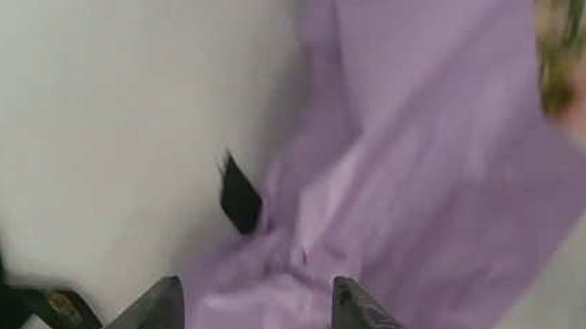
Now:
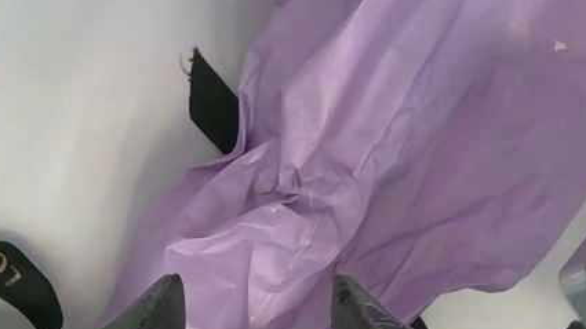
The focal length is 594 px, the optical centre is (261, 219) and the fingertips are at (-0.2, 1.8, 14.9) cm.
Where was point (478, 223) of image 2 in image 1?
[442, 300]
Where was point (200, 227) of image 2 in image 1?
[225, 288]
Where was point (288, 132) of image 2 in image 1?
[301, 223]
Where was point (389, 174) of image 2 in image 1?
[374, 261]
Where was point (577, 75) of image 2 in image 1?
[521, 198]
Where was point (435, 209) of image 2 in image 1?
[408, 290]
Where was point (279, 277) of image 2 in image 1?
out of view
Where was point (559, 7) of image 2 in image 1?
[507, 149]
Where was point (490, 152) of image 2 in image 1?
[453, 249]
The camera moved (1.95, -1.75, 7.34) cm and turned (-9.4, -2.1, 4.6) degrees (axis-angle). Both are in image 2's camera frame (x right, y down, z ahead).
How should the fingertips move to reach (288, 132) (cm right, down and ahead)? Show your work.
Match in image 1: (301, 223)
Lens distortion: small
Without the rotation = (301, 223) rotated by (9.4, 2.1, -4.6) degrees = (320, 121)
Parallax in x = 320 - 288 = 32 px
Pixels from centre = 320 - 261 = 59 px
Depth = (focal length * move right - pixels from centre * move ahead) / parallax = (594 * 1.95 - 59 * 7.34) / 32 = (1158.3 - 433.06) / 32 = 725.24 / 32 = 22.7 cm
Right of the camera = (x - centre x) * depth / focal length = (288 - 261) * 22.7 / 594 = 1.0 cm
Down from the camera = (y - centre y) * depth / focal length = (132 - 219) * 22.7 / 594 = -3.3 cm
Offset = (right, down, depth) - fingertips = (1.0, -3.3, 22.7) - (-0.2, 1.8, 14.9) = (1.2, -5.1, 7.8) cm
If I closed now, would that point be between the fingertips? no
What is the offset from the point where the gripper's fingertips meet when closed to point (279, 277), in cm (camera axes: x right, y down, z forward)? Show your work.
Match in image 1: out of view, so can't triangulate
Depth by eye ~ 25.6 cm
Right of the camera = (x - centre x) * depth / focal length = (279 - 261) * 25.6 / 594 = 0.8 cm
Down from the camera = (y - centre y) * depth / focal length = (277 - 219) * 25.6 / 594 = 2.5 cm
Offset = (right, down, depth) - fingertips = (0.8, 2.5, 25.6) - (-0.2, 1.8, 14.9) = (1.0, 0.7, 10.7) cm
If I closed now, would that point be between the fingertips? no
